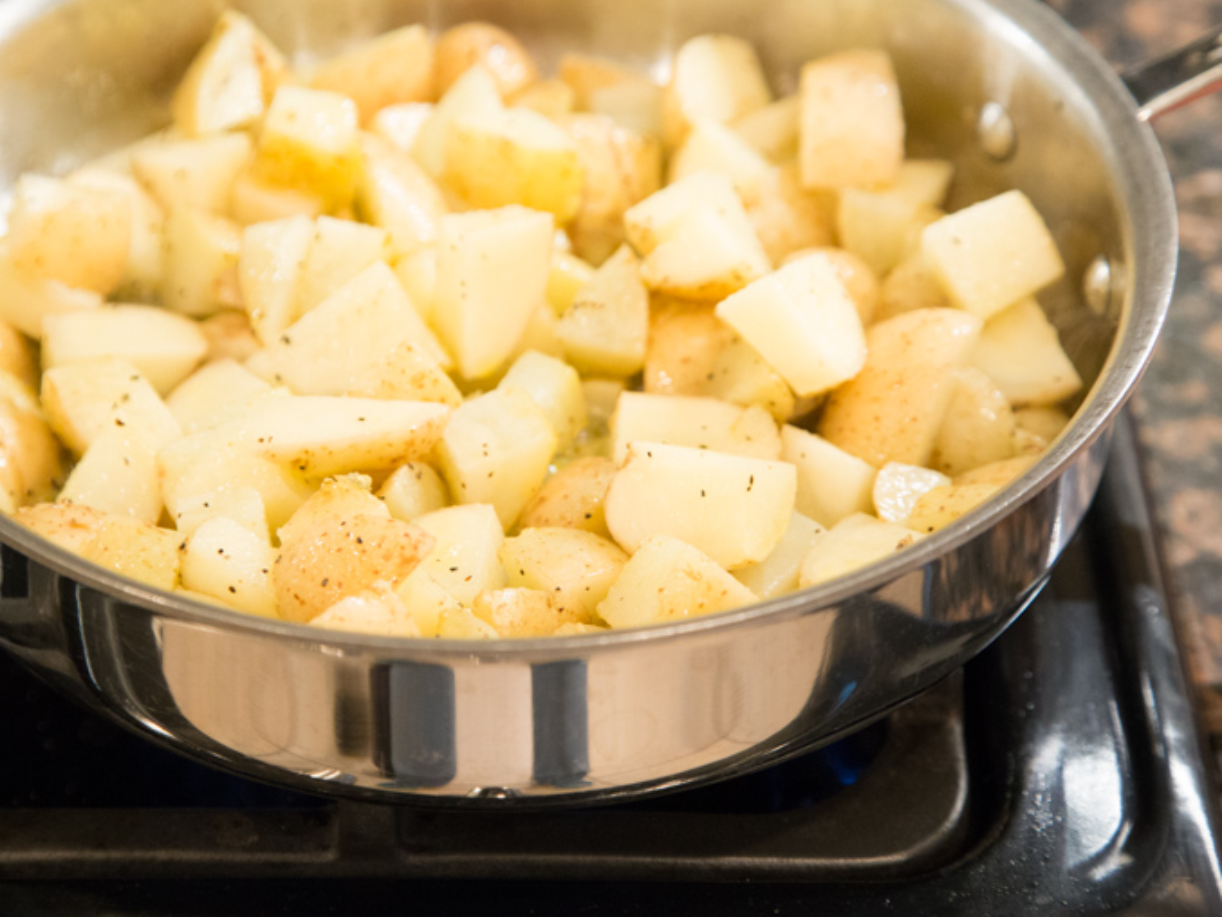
Prompt: Find the distance between the diced potato at (351, 336) and the camera. Measure in m.
Response: 0.401 m

Prompt: How far does the peeled potato cube at (701, 500) lie from the point of view of this shot (m)?
Response: 0.366 m

Prompt: How far off is the pile of potato cubes at (499, 338) from whoever took this picture (m)?
Response: 0.412 m

Prompt: Camera-to-spot at (555, 495) range (m)?
Response: 0.386 m

Prompt: What depth does the camera see the spot at (372, 342) at (m)?
Response: 0.400 m

Prompt: What's the depth of the spot at (289, 156) in this frame (m)?
Response: 0.434 m

Prompt: Compute the depth of the spot at (29, 278) in camera coordinates. Measure in m.
Response: 0.421 m

Prompt: Can you measure the peeled potato cube at (701, 500) to the pile of potato cubes at (499, 338) (m)?
Response: 0.068 m

